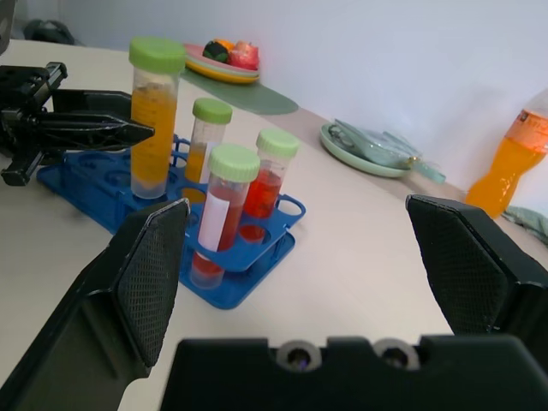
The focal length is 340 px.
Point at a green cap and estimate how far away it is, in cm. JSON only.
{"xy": [155, 55], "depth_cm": 21.8}
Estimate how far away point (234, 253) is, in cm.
25.6
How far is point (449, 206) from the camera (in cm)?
8.2
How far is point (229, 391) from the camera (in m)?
0.043
